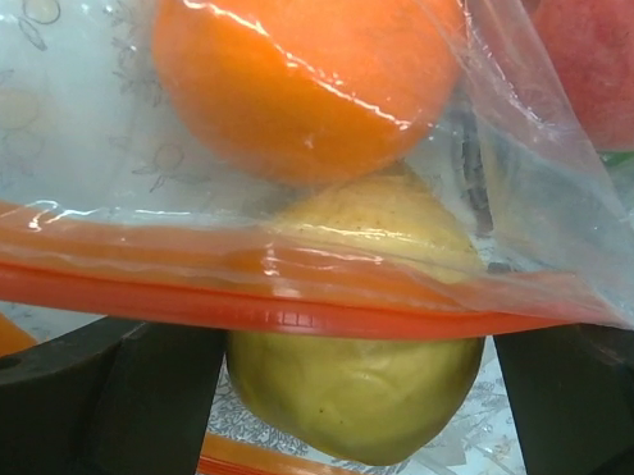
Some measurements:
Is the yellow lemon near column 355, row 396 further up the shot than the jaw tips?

nope

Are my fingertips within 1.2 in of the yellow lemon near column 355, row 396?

nope

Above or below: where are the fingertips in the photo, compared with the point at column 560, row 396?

above

